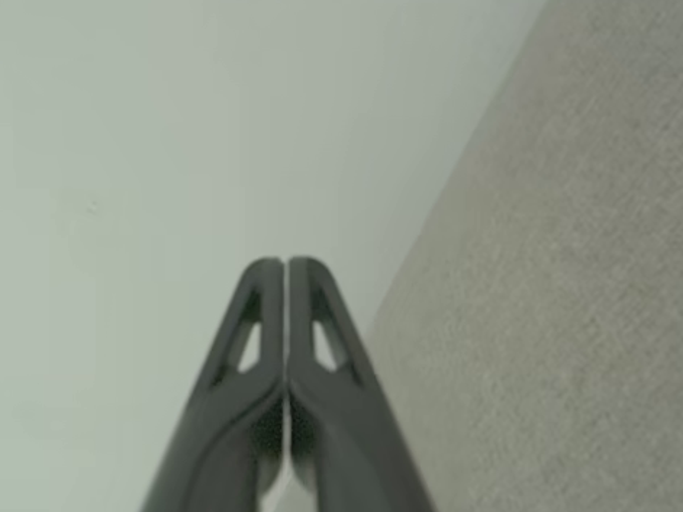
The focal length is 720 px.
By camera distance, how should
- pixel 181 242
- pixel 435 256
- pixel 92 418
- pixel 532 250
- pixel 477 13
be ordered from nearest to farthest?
pixel 532 250, pixel 435 256, pixel 477 13, pixel 181 242, pixel 92 418

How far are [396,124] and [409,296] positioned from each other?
0.229m

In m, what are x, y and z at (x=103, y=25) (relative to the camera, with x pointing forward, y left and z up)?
(0.582, 0.202, 0.196)

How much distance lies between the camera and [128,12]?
575mm

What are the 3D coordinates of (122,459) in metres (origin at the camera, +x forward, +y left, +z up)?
(0.923, 0.290, -0.269)

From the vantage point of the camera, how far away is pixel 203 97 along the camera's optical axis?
62.1cm

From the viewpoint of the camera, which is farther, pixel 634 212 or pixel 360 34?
pixel 360 34

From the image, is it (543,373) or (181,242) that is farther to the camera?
(181,242)

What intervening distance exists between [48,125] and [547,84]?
471 mm

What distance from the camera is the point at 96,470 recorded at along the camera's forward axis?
93.9 centimetres

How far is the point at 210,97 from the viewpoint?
62.1cm

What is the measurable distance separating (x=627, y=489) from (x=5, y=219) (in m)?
0.648

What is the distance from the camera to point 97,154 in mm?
652

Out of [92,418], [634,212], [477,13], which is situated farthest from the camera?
[92,418]

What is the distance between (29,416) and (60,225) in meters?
0.315

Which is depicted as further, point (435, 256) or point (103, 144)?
point (103, 144)

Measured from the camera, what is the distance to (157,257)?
28.47 inches

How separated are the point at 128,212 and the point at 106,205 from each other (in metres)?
0.022

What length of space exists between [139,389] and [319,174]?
369mm

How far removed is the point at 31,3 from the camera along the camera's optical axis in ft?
1.867

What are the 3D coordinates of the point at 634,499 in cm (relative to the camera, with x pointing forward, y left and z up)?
(22.0, -8.7, -7.2)

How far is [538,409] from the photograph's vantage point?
278mm

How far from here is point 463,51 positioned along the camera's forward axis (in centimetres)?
59.8
